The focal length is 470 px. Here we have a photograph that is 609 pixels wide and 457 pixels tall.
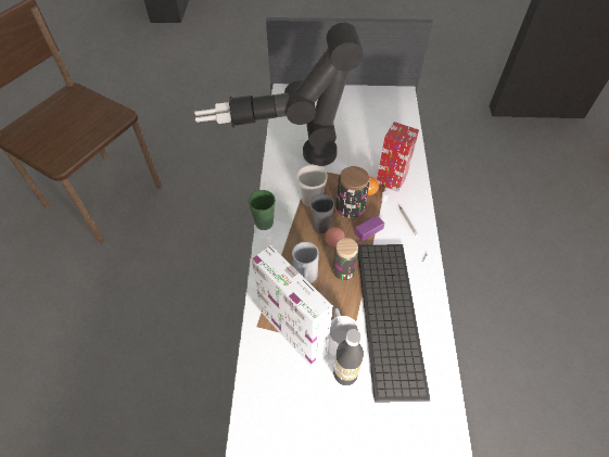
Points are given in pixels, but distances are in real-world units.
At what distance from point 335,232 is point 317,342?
0.37 m

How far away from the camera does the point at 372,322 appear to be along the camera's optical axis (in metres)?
1.21

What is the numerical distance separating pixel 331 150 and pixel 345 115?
22.1cm

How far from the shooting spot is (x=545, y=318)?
1907 millimetres

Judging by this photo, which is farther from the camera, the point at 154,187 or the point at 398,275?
the point at 154,187

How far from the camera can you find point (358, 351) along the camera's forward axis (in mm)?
1010

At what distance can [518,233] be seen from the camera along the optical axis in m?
2.14

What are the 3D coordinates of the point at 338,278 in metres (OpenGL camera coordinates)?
(0.092, -0.137, -1.300)

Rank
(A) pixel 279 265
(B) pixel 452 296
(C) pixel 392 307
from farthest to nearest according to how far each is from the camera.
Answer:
(B) pixel 452 296 → (C) pixel 392 307 → (A) pixel 279 265

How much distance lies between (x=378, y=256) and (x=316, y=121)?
454 mm

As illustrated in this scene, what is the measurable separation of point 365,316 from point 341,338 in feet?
0.28

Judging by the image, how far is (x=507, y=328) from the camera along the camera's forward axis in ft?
6.18

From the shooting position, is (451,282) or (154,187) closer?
(451,282)

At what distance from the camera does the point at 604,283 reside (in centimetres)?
199.8

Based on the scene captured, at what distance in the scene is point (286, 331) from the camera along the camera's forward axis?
3.794 ft

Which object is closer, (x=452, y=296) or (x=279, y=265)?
(x=279, y=265)

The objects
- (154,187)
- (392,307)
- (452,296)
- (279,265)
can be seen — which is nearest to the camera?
(279,265)

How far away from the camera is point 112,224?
2.17m

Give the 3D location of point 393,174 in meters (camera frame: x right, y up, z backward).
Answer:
(0.271, 0.166, -1.438)

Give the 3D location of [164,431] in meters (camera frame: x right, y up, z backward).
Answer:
(-0.491, -0.711, -1.654)

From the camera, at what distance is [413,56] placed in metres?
1.69

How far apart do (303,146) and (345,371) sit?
2.574 feet

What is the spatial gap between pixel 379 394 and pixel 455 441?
0.619ft
